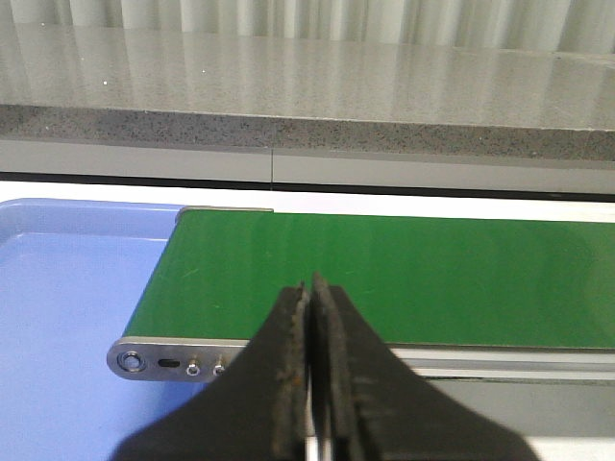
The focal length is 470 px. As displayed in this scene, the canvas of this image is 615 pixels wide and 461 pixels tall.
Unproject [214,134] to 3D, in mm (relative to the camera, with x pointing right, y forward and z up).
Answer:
(-110, 555, 87)

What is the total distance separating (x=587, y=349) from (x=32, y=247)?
459mm

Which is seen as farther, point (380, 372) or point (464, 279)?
point (464, 279)

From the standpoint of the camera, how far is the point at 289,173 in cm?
58.9

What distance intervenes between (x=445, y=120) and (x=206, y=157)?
0.953ft

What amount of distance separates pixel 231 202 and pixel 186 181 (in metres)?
0.08

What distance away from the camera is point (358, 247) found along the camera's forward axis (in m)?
0.35

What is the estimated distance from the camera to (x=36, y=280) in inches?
15.97

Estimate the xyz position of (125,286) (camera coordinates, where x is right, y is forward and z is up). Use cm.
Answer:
(-15.6, 40.5, -6.6)

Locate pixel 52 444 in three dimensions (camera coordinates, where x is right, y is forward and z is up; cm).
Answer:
(-15.0, 27.8, -13.8)

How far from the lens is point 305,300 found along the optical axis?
0.11m

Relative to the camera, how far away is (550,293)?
1.027 feet

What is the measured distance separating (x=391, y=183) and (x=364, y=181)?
0.04 m

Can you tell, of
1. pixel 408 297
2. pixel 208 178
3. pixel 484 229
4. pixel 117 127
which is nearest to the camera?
pixel 408 297

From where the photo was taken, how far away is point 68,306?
37.9 cm

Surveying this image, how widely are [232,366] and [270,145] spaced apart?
0.49 metres

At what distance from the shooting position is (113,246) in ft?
1.50

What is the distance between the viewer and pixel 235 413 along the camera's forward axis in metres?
0.07

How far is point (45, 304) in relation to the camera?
379 mm

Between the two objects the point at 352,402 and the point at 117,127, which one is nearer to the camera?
the point at 352,402

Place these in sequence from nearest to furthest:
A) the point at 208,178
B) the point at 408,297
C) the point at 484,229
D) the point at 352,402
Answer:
the point at 352,402 → the point at 408,297 → the point at 484,229 → the point at 208,178

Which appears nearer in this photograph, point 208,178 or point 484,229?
point 484,229

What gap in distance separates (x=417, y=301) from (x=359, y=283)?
0.127 ft
